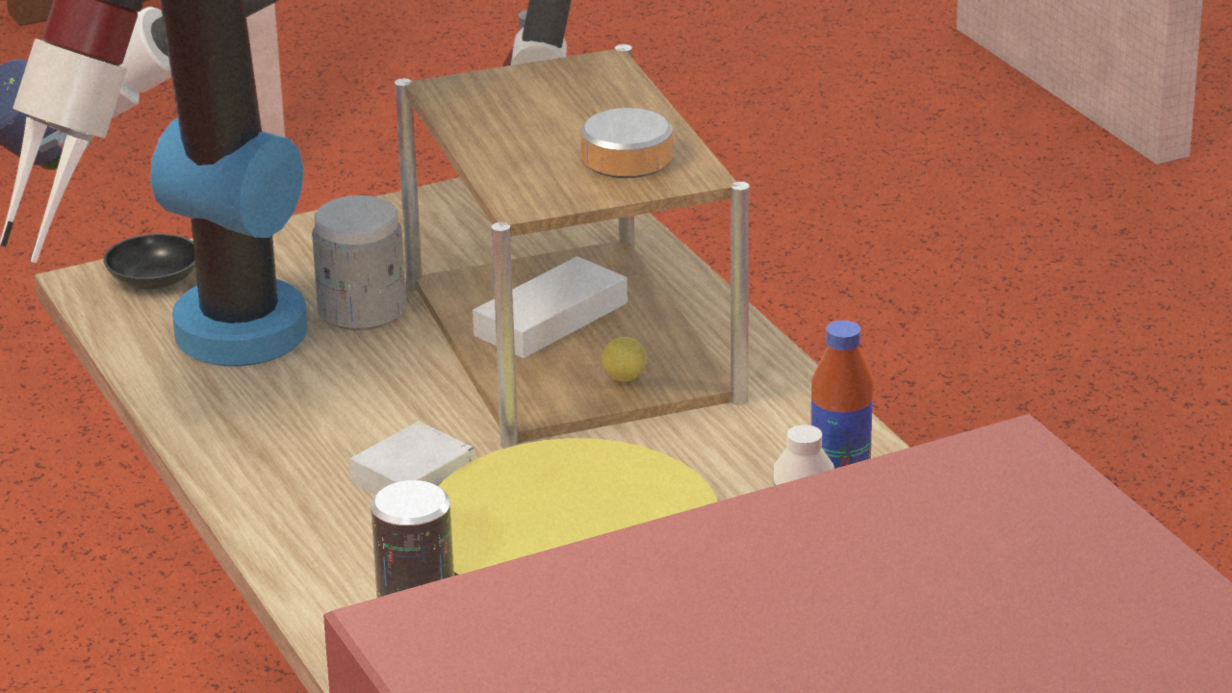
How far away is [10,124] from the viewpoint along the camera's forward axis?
3183mm

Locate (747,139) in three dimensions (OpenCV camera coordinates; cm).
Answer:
(20.7, -32.7, 486.4)

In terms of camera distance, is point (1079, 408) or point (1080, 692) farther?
point (1079, 408)

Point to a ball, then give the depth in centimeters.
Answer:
(624, 359), 291.4 centimeters

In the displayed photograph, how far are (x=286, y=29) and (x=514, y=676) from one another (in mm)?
3658

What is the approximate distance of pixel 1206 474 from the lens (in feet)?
13.05

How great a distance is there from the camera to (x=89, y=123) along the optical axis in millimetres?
2696

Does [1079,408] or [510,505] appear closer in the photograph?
[510,505]

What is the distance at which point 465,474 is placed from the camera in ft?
9.18

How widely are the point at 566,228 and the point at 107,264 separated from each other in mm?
479

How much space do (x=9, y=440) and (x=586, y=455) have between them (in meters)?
1.50

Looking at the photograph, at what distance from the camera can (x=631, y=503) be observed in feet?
9.08

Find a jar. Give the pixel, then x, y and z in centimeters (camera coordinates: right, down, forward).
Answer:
(359,263), at (-25.1, -8.1, 301.8)

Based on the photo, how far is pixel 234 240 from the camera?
116.64 inches

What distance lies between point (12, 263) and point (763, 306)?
1110 mm

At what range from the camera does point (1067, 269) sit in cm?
447.0

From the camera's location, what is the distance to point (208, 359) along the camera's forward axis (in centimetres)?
300.1

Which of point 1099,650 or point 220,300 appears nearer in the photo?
point 1099,650

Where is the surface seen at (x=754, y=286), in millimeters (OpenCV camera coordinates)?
(199, -87, 4441)
